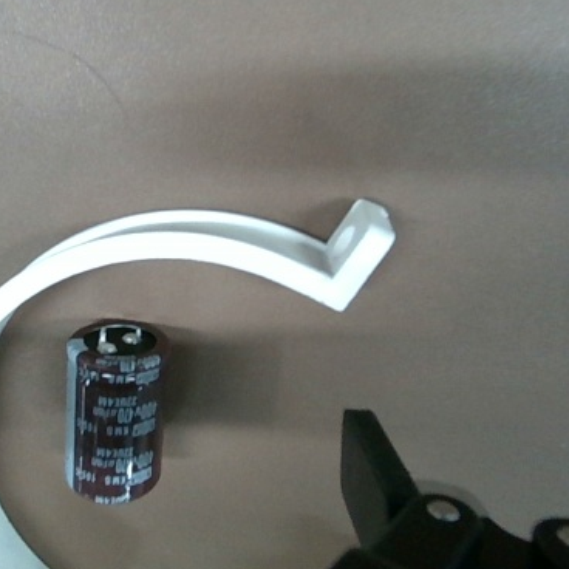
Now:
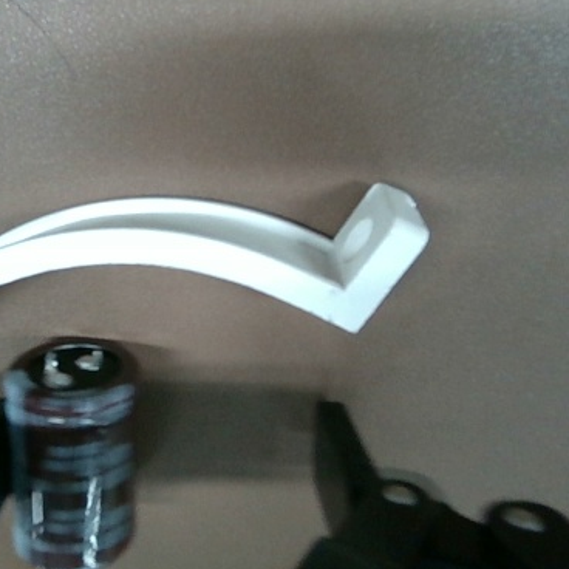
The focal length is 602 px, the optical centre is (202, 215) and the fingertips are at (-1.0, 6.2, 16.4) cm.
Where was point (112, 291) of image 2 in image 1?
[153, 282]
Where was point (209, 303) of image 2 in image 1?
[228, 291]
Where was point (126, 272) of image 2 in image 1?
[164, 267]
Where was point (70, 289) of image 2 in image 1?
[120, 281]
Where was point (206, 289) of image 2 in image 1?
[226, 278]
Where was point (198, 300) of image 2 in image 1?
[219, 289]
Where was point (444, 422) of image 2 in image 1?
[415, 388]
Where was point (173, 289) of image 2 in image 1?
[201, 280]
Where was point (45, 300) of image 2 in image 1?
[100, 290]
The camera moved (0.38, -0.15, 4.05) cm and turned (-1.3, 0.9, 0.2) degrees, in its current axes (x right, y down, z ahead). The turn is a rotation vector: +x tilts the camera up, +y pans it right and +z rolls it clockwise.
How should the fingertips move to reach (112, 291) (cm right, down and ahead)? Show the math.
Same point in image 1: (153, 282)
Lens distortion: small
With the camera's turn undone = (153, 282) rotated by (1.3, -0.9, -0.2) degrees = (144, 268)
Disparity in x = 144 - 112 = 32 px
Pixels from centre = 144 - 202 = -58 px
Depth = (focal length · move right - pixels from centre · move ahead) / disparity = (602 · 0.38 - (-58) · 4.05) / 32 = (228.76 - (-234.9)) / 32 = 463.66 / 32 = 14.5 cm
Right of the camera = (x - centre x) · depth / focal length = (112 - 202) · 14.5 / 602 = -2.2 cm
Down from the camera = (y - centre y) · depth / focal length = (291 - 215) · 14.5 / 602 = 1.8 cm
Offset = (right, down, depth) - fingertips = (-2.2, 1.8, 14.5) - (-1.0, 6.2, 16.4) = (-1.2, -4.4, -1.9) cm
Is that point where the fingertips would close? no
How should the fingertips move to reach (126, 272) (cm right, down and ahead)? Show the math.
Same point in image 1: (164, 267)
Lens distortion: small
With the camera's turn undone = (164, 267) rotated by (1.3, -0.9, -0.2) degrees = (155, 253)
Disparity in x = 155 - 126 = 29 px
Pixels from centre = 155 - 202 = -47 px
Depth = (focal length · move right - pixels from centre · move ahead) / disparity = (602 · 0.38 - (-47) · 4.05) / 29 = (228.76 - (-190.35)) / 29 = 419.11 / 29 = 14.5 cm
Right of the camera = (x - centre x) · depth / focal length = (126 - 202) · 14.5 / 602 = -1.8 cm
Down from the camera = (y - centre y) · depth / focal length = (272 - 215) · 14.5 / 602 = 1.4 cm
Offset = (right, down, depth) - fingertips = (-1.8, 1.4, 14.5) - (-1.0, 6.2, 16.4) = (-0.8, -4.8, -1.9) cm
Is that point where the fingertips would close? no
